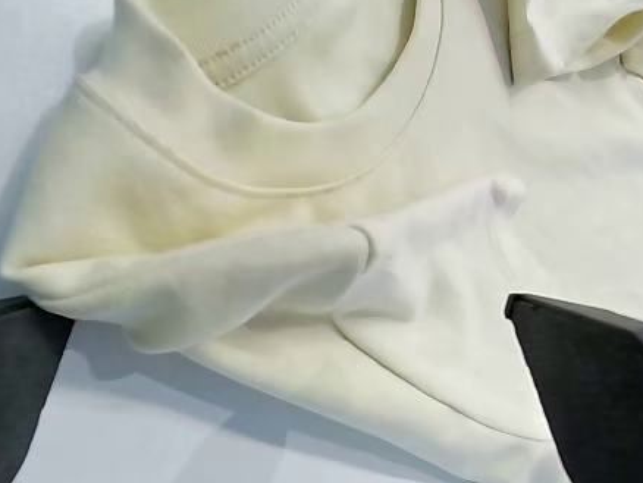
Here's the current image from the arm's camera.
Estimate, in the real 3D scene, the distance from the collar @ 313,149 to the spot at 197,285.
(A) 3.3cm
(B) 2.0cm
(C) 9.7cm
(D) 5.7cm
(D)
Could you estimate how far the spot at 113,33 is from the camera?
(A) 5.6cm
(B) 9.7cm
(B)
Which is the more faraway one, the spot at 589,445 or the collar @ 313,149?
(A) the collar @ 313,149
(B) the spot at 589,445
(A)
